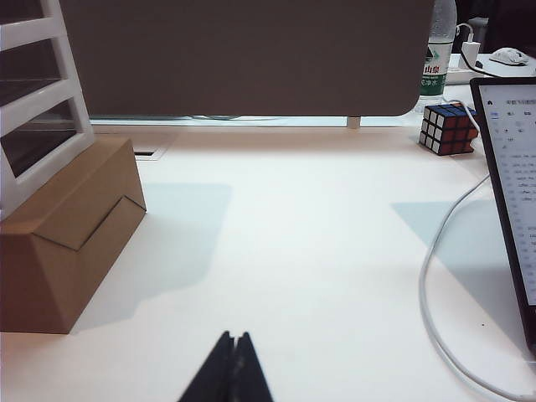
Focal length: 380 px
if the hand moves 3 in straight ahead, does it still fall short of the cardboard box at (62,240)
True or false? True
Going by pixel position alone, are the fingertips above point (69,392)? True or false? True
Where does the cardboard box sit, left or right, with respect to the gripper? left
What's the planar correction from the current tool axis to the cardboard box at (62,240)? Left 5.8 in / down 3.5 in
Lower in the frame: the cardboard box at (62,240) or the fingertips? The fingertips
